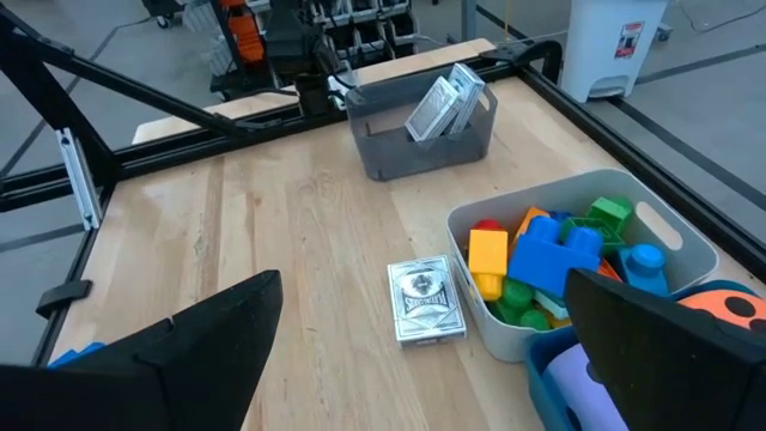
Distance from the fingertips to the blue brick located at (543, 259): 0.238 m.
The white bin located at (570, 193) sits 0.345 m from the gripper's fingertips.
